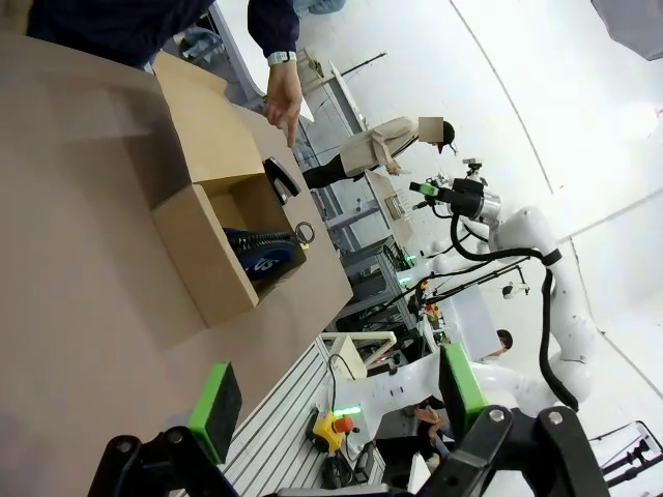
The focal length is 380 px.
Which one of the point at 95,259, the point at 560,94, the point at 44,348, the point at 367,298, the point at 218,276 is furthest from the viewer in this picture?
the point at 560,94

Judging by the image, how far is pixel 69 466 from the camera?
9.28 inches

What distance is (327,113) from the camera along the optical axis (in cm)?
410.0

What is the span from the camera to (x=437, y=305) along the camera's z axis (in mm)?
2858

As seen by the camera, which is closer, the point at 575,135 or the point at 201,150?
the point at 201,150

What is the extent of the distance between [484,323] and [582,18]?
3.878 m

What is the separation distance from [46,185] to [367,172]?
2334 mm

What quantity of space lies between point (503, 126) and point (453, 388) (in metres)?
4.406

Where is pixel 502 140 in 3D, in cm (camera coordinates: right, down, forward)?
(194.0, -129.2, 382.9)

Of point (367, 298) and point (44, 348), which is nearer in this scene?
point (44, 348)

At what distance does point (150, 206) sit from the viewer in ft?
1.583

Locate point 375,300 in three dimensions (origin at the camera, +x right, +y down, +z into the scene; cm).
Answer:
(30.8, 32.8, 262.3)

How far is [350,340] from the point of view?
154.4 cm

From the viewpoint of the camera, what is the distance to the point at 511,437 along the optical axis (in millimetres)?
88

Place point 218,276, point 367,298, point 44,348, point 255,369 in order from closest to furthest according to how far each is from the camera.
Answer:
1. point 44,348
2. point 218,276
3. point 255,369
4. point 367,298

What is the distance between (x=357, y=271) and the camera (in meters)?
3.022

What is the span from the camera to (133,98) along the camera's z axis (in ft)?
1.680

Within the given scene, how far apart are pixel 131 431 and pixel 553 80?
470.4 centimetres

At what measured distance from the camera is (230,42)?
106.6 cm

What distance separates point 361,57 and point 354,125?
1.431 metres

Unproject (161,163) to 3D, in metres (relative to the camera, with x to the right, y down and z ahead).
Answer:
(-0.266, -0.142, 0.534)

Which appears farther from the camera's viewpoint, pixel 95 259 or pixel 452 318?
pixel 452 318

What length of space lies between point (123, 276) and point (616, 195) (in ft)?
15.578
